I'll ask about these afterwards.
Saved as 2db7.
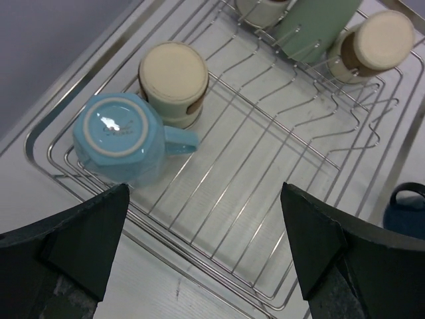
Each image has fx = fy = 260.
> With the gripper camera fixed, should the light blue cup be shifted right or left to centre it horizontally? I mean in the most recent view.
right
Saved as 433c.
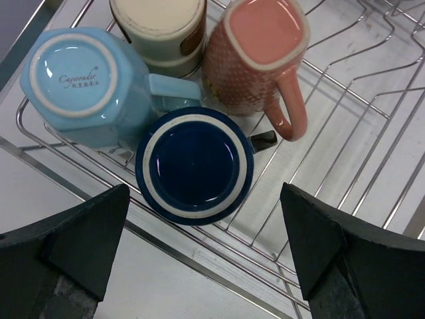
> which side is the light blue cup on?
left
